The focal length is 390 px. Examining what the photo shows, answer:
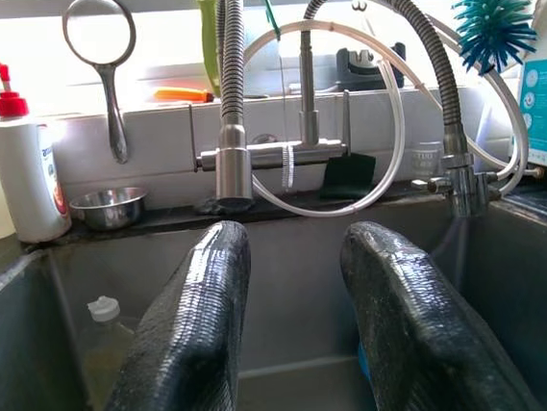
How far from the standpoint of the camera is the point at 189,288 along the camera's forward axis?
6.5cm

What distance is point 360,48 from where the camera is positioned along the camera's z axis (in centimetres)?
52.8

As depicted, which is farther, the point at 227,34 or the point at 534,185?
the point at 534,185

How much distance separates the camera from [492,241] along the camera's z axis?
0.46 m

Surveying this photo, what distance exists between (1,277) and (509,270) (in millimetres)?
533

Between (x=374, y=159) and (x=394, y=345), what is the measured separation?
46.7cm

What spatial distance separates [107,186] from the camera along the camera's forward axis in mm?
486

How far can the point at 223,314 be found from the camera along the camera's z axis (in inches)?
2.47

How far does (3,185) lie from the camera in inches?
15.61

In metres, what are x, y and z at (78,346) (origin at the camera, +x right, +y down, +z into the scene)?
(-0.226, 0.162, 0.435)

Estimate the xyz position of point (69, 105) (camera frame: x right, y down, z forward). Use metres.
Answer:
(-0.256, -0.126, 0.475)

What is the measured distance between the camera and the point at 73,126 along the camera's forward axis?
464mm

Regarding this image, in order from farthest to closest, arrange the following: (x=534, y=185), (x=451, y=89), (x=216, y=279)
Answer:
1. (x=534, y=185)
2. (x=451, y=89)
3. (x=216, y=279)

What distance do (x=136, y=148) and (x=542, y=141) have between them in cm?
49.5

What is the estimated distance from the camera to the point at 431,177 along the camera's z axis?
20.12 inches

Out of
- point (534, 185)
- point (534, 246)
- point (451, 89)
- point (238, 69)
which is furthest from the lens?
point (534, 185)

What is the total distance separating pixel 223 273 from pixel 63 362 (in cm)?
44.1

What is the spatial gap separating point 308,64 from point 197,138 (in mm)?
155

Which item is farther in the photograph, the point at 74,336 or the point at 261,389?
the point at 261,389

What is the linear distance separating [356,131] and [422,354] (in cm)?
46.7

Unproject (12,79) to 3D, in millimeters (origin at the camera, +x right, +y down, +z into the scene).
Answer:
(-280, -135, 404)

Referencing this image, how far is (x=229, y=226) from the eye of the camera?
0.296 ft
